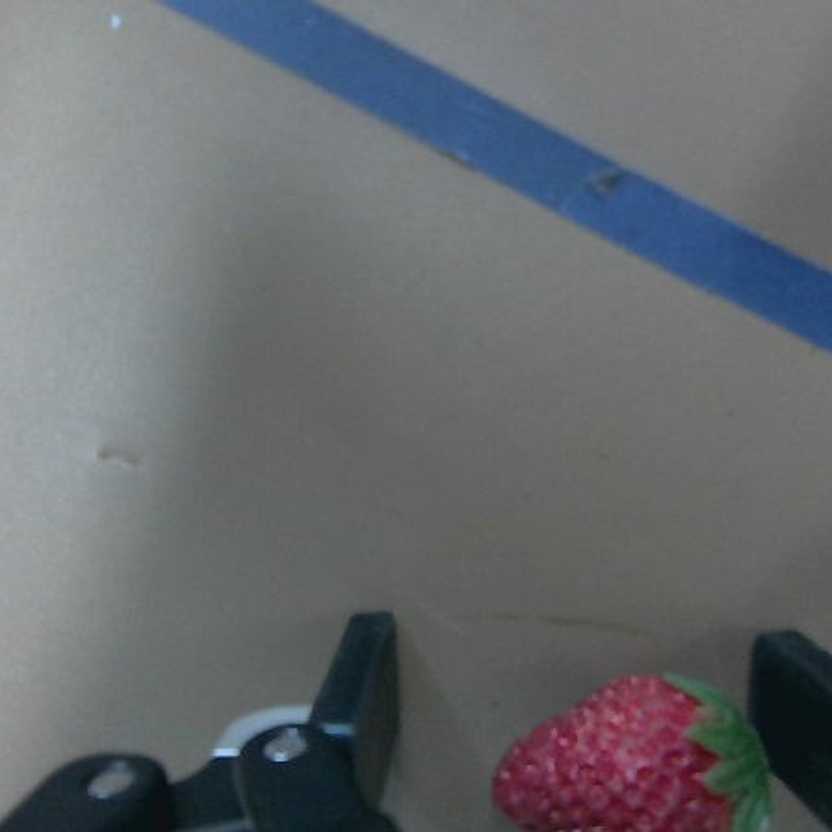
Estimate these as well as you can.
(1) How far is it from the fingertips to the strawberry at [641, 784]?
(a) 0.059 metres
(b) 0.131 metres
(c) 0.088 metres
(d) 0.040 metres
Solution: d
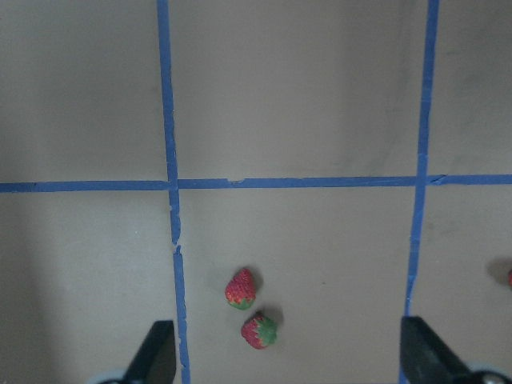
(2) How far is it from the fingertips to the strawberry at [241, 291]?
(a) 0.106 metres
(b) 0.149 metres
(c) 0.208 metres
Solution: c
